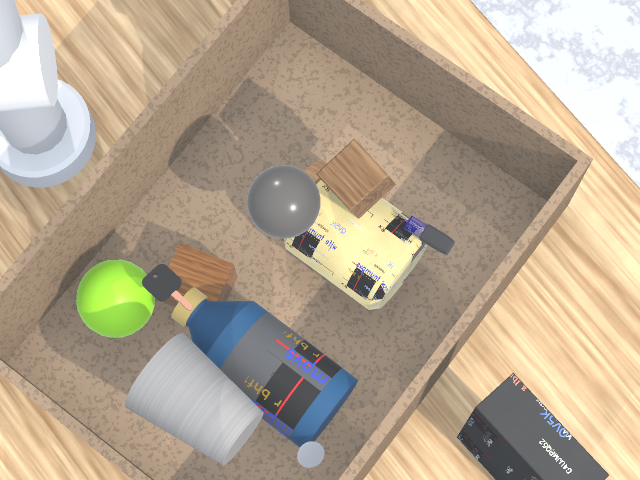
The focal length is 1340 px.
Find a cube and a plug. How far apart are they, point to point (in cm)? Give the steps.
Cube: at (356, 179), depth ≈ 101.2 cm
Plug: at (430, 235), depth ≈ 103.7 cm
Gap across the image ≈ 7.2 cm
Depth gap = 103.7 − 101.2 = 2.5 cm
Straight-line distance = √(gap across the image² + depth gap²) = √(7.2² + 2.5²) = 7.6 cm
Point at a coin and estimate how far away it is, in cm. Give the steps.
Pixel: (310, 454)
Opposite edges: (301, 464), (320, 445)
Span in pixels = √((320 − 301)² + (464 − 445)²) = 27 px
Physical span ≈ 2.0 cm
Depth = focal length × physical span ÷ span in pixels = 1340 × 2.0 ÷ 27 = 99.3 cm
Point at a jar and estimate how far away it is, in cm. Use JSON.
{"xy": [358, 247], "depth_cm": 104.3}
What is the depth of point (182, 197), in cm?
113.9
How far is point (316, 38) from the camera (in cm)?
117.2
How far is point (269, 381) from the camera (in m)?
1.007
